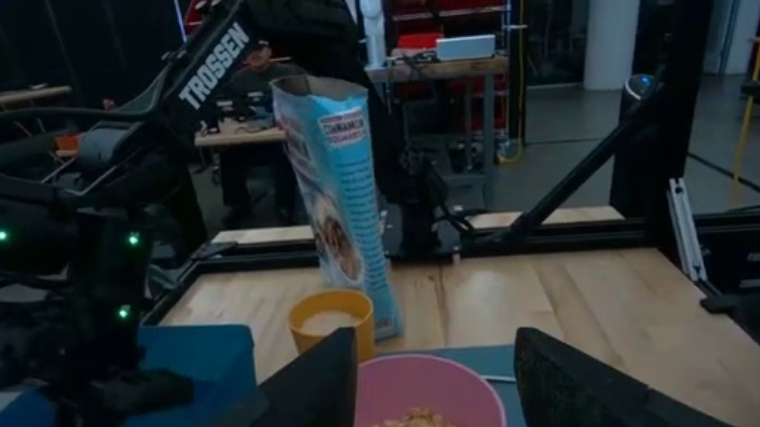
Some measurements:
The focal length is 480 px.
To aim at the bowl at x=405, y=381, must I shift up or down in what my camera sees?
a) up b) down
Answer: b)
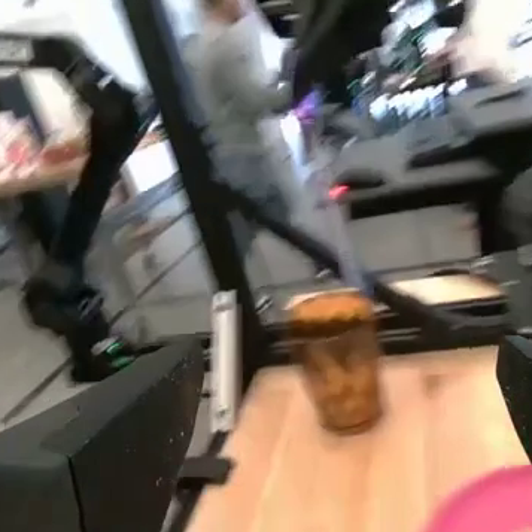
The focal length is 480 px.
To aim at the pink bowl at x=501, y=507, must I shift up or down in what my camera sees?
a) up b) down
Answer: b)
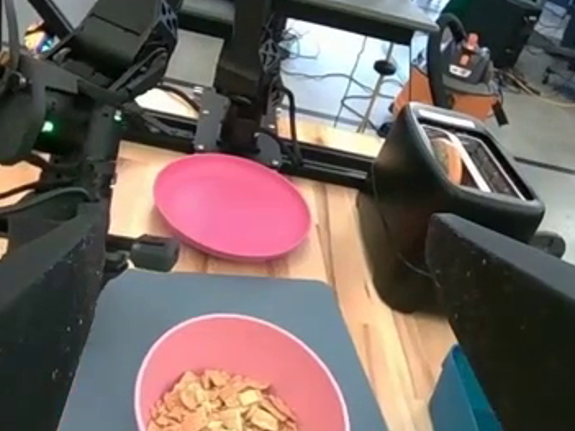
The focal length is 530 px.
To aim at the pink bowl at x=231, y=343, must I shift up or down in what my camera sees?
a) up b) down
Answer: b)
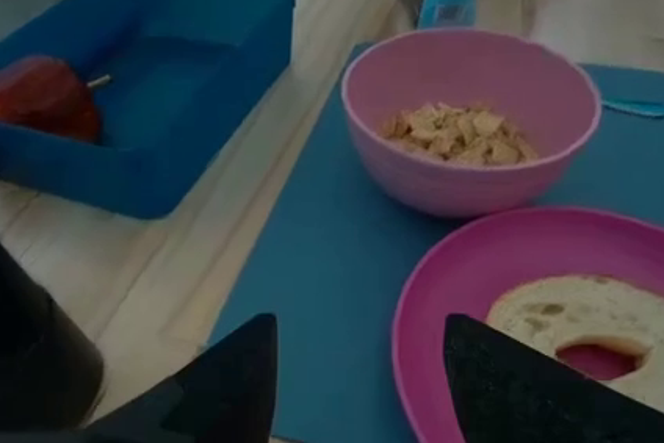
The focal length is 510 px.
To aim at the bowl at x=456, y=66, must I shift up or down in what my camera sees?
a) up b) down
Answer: a)
